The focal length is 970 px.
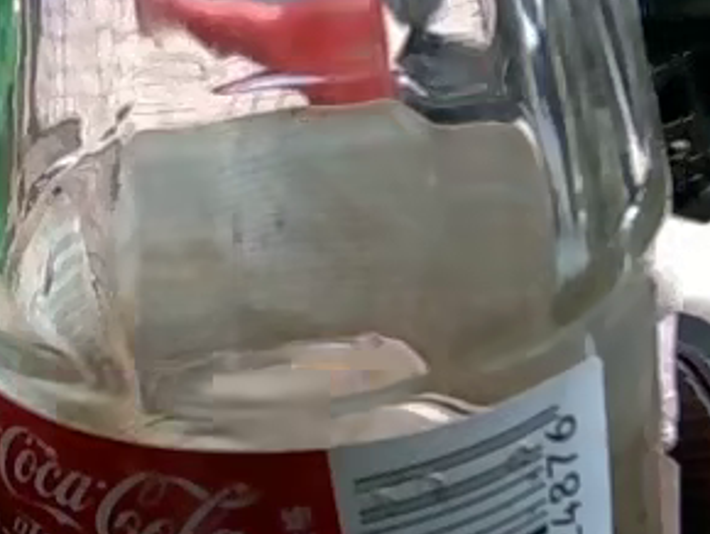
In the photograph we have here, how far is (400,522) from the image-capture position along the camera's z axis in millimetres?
56

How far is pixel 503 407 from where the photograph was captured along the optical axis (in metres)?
0.058

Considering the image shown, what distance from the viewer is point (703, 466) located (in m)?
0.074

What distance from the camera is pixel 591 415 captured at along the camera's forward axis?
2.43 inches

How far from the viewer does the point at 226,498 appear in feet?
0.180

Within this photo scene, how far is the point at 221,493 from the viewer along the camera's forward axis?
2.15 inches

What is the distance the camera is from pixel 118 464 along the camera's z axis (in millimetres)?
56

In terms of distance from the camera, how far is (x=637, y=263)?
0.213 feet

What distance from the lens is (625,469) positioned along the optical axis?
65 millimetres
